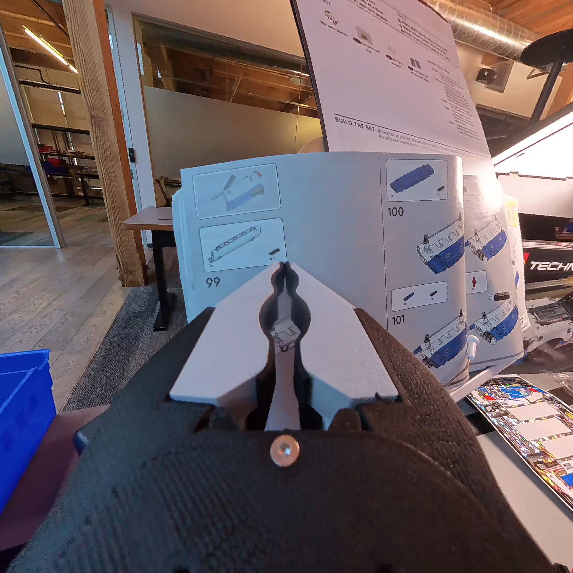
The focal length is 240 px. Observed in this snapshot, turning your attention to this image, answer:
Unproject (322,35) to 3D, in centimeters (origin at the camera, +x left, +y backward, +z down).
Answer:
(-2.9, -19.5, -20.3)

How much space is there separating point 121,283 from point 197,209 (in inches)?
96.24

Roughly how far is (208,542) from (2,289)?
3.02 meters

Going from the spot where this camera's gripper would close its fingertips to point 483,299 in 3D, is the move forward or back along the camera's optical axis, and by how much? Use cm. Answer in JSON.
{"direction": "forward", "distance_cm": 8.8}

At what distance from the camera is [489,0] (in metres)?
3.11

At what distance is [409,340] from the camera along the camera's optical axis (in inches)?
7.50

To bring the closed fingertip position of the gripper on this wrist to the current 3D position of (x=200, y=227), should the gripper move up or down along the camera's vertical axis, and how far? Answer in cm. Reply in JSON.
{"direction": "up", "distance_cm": 2.3}

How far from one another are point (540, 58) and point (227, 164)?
8.413 feet

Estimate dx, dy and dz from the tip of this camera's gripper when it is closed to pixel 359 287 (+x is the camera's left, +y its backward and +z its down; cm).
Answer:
(-5.3, -2.2, 1.5)

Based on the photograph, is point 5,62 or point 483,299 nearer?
point 483,299

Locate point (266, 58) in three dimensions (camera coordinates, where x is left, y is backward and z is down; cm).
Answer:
(24.5, -292.7, -277.1)

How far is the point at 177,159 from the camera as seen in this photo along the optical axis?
3074 mm

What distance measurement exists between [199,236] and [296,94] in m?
4.03

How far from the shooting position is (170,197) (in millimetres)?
3211

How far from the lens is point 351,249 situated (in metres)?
0.17

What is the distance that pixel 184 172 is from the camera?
15.1cm

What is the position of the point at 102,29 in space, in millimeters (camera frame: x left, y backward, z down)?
(1193, -1562, -1668)

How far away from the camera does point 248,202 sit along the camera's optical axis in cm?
15.2

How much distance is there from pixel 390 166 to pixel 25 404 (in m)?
0.43

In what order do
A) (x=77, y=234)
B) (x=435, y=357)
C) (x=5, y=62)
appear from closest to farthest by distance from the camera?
(x=435, y=357) → (x=5, y=62) → (x=77, y=234)

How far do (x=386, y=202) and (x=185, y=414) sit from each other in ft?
0.58

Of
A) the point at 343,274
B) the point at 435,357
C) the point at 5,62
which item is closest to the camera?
the point at 343,274

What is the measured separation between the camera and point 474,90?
12.246ft

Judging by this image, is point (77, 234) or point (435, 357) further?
point (77, 234)

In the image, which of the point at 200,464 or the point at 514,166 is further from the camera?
the point at 514,166

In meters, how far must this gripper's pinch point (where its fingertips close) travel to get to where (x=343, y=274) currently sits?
0.04

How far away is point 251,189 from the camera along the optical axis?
0.15m
